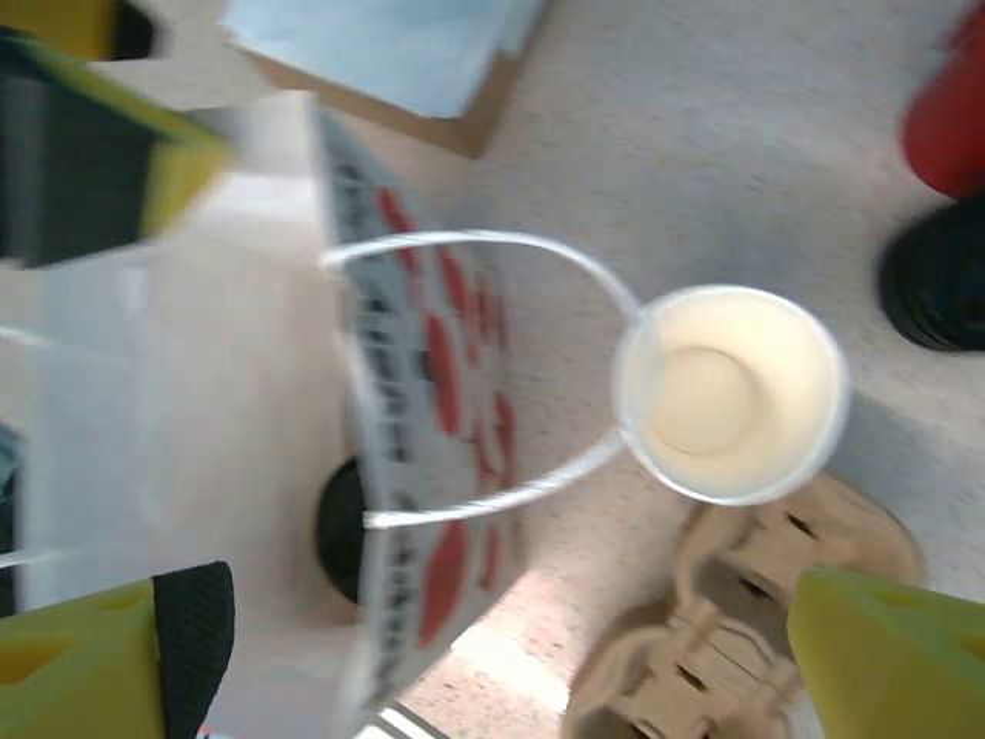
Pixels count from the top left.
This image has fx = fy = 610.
Suppose the gripper grabbed at its current spot and missed the dark round lid; from the camera's view, was the miss to the right or left of the dark round lid?
Answer:
right
For a narrow frame that holds only half the photo, left or right, which half should go in so the dark round lid is included?
Answer:
left
Suppose another picture is butted against this photo's right edge. Is the brown carrier nearer that shared border than the opposite edge?
Answer:
yes
If the gripper slid straight sideways into the brown carrier, which side of the brown carrier, as the camera sees it, would take the hit, left or right?
Answer:
left
